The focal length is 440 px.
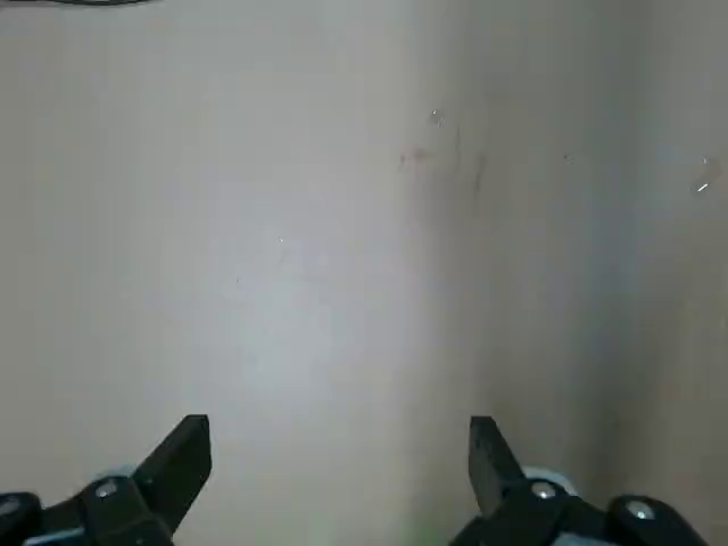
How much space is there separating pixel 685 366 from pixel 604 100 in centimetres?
39.2

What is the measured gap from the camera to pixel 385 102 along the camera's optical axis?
56.8cm

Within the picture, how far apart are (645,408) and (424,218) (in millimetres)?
429

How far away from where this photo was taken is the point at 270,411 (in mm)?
647

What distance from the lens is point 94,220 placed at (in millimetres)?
599

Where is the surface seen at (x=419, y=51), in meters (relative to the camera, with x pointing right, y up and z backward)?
(0.067, 0.289, -0.556)

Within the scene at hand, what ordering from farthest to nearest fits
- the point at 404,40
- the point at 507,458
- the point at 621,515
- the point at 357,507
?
the point at 357,507 > the point at 404,40 > the point at 507,458 > the point at 621,515

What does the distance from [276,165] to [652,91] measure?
1.621ft

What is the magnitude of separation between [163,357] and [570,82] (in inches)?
26.30

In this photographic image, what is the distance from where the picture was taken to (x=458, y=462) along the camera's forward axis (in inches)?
25.89

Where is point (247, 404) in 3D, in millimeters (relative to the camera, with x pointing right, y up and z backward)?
(-174, -183, -645)

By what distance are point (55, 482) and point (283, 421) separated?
37.1 cm

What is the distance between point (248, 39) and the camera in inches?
21.86

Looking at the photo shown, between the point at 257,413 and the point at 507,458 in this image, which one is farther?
the point at 257,413

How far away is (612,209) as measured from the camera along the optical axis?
589 mm

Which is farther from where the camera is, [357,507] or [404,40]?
[357,507]

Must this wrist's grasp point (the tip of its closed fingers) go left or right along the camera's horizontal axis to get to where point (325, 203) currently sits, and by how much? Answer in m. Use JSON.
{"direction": "left", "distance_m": 0.045}

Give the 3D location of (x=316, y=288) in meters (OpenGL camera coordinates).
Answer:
(-0.068, -0.012, -0.613)

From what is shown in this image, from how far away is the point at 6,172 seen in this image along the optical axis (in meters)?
0.587

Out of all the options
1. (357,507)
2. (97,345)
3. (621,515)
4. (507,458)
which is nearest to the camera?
(621,515)

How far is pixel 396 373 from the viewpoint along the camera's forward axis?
0.634 metres

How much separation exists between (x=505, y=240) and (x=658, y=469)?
0.424m

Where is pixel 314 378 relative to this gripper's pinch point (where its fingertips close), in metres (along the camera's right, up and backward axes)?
(-0.066, -0.092, -0.481)

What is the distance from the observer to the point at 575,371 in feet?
2.070

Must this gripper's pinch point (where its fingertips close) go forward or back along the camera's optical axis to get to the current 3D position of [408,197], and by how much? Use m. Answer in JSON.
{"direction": "forward", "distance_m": 0.433}

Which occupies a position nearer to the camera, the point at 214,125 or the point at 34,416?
the point at 214,125

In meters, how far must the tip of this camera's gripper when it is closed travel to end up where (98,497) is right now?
0.079
